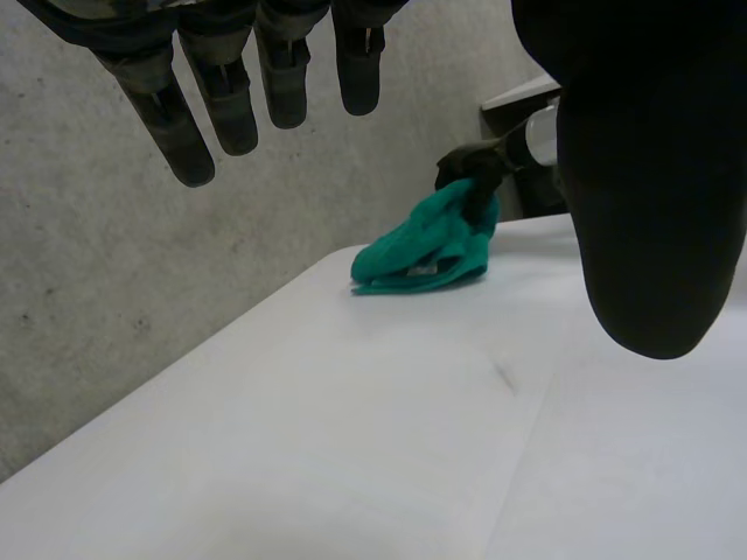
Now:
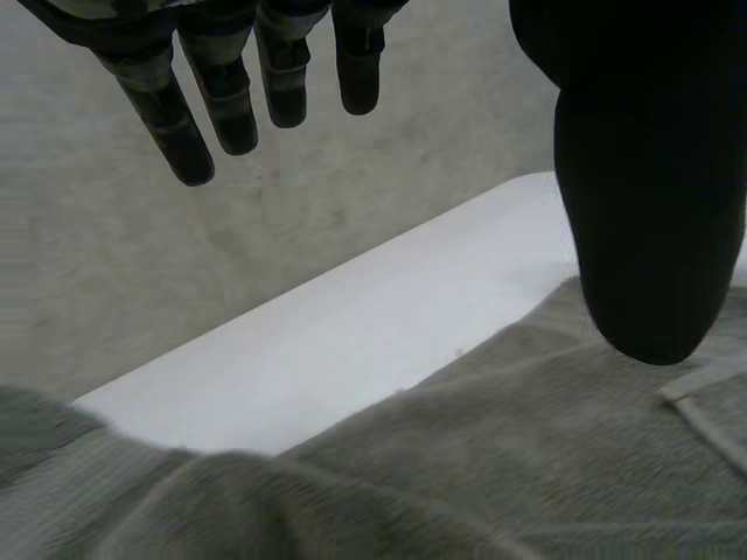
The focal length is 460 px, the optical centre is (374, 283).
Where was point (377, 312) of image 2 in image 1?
[187, 452]
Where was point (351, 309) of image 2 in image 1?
[157, 451]
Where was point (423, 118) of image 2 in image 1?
[228, 206]
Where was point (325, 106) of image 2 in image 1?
[109, 206]
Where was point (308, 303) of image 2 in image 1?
[106, 445]
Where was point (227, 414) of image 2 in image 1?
out of view
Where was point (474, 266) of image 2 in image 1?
[292, 375]
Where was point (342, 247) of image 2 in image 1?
[150, 359]
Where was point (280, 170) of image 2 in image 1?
[57, 286]
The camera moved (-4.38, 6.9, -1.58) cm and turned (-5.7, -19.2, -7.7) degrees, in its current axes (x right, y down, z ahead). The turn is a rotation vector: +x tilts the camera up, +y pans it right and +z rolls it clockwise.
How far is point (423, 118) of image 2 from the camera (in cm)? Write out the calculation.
Same point in image 1: (228, 206)
Lens distortion: small
With the camera's turn undone = (228, 206) rotated by (5.7, 19.2, 7.7) degrees = (399, 154)
Parallax in y = 154 - 118 = 36 px
Pixels from centre = 154 - 283 = -129 px
Depth = (focal length × move down - pixels from centre × move ahead) / parallax = (460 × 6.9 - (-129) × (-1.58)) / 36 = (3174 - 203.82) / 36 = 2970.18 / 36 = 82.5 cm
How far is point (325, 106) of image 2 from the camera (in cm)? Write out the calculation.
Same point in image 1: (109, 206)
Lens distortion: small
With the camera's turn undone = (109, 206) rotated by (5.7, 19.2, 7.7) degrees = (297, 148)
Parallax in y = 148 - 106 = 42 px
Pixels from centre = 148 - 283 = -135 px
Depth = (focal length × move down - pixels from centre × move ahead) / parallax = (460 × 6.9 - (-135) × (-1.58)) / 42 = (3174 - 213.3) / 42 = 2960.7 / 42 = 70.5 cm
